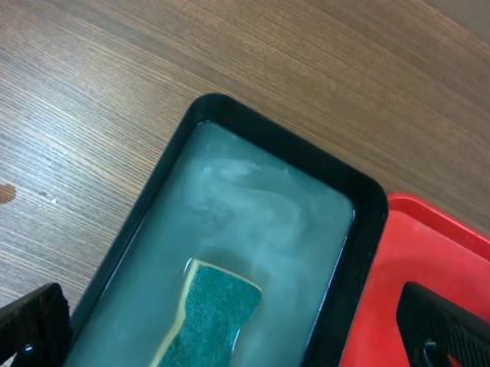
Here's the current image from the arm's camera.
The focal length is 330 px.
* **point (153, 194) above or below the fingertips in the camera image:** Above.
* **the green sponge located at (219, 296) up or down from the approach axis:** Down.
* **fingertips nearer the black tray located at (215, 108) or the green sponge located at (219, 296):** The green sponge.
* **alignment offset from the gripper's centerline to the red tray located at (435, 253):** Right by 20.0 cm, then down by 13.3 cm.
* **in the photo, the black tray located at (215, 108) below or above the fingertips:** Above.
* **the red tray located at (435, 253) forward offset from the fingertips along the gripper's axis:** 19.2 cm.
